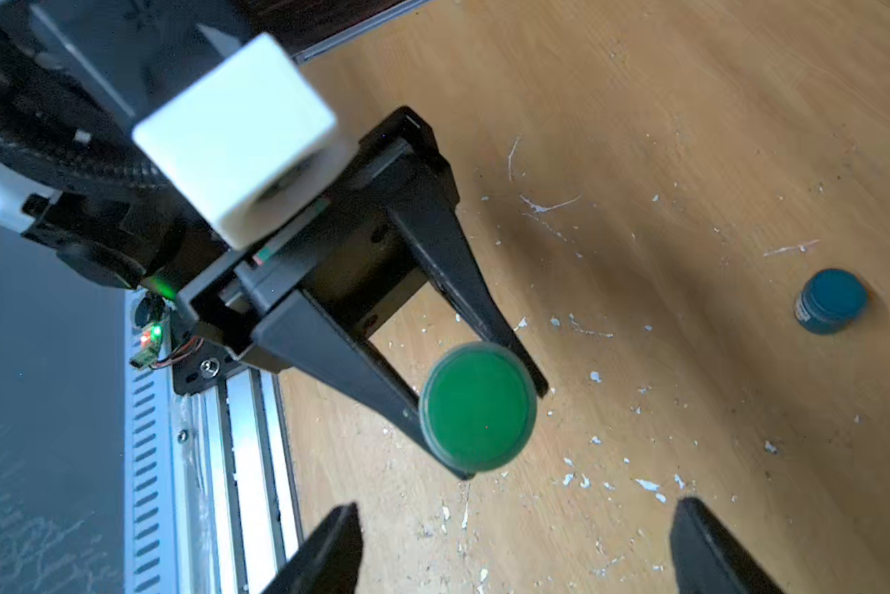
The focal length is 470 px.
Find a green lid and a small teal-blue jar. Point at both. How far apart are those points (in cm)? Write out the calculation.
Green lid: at (478, 398), depth ≈ 13.0 cm
Small teal-blue jar: at (833, 299), depth ≈ 30.2 cm
Gap in the image plane ≈ 21.9 cm
Depth gap = 30.2 - 13.0 = 17.2 cm
Straight-line distance = √(gap in the image plane² + depth gap²) = √(21.9² + 17.2²) = 27.8 cm
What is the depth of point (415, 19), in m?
0.568
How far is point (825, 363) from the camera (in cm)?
31.8
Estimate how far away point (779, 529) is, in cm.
28.4
